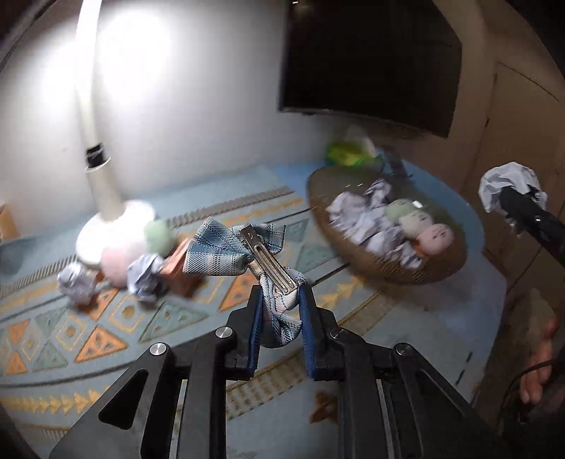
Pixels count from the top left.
Operator: Let me know how far beyond the surface at (294,283) the basket near (441,269) sits along the viewing direction. Tell me briefly.
Robot: Estimated 8.3cm.
Operator: Is the blue plaid bow hair clip near (233,252) in excess of 20cm from the lens? (yes/no)
Robot: no
Operator: Camera-to-surface at (455,139) range? Tell me briefly.
Robot: About 104.6cm from the camera.
Operator: What's the distance between the blue plaid bow hair clip near (233,252) and the basket near (441,269)? Tell me briefly.
Robot: approx 23.6cm
Operator: Estimate depth: the surface at (269,327). Tell me briefly.
Robot: Approximately 11.7cm.
Operator: Measured from the camera, is the surface at (333,234) farther than the surface at (358,195)? (yes/no)
Robot: no
Operator: Are the camera and the surface at (142,121) separated by more than 68cm? (yes/no)
Robot: no
Operator: What's the 3D distance the surface at (294,283) to the surface at (455,139)? Tell me briefly.
Robot: Around 169.8cm, point to point.
